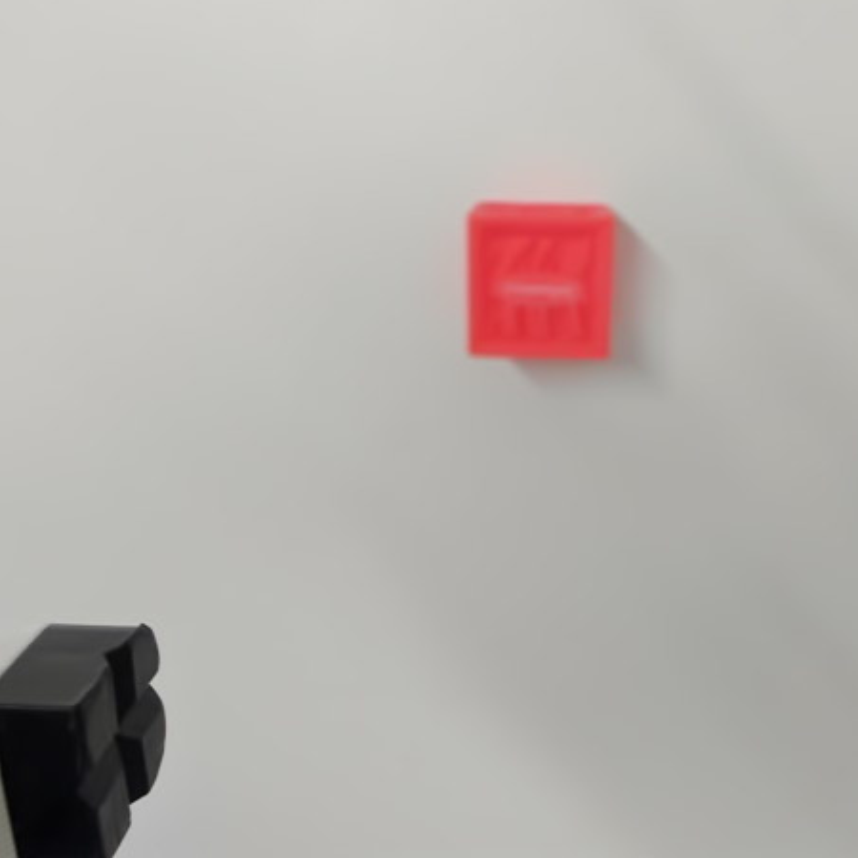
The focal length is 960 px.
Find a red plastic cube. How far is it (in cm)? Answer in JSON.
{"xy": [540, 256], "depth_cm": 35.2}
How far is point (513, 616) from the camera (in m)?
0.442
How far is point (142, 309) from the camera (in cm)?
40.2
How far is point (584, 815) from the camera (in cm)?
47.2
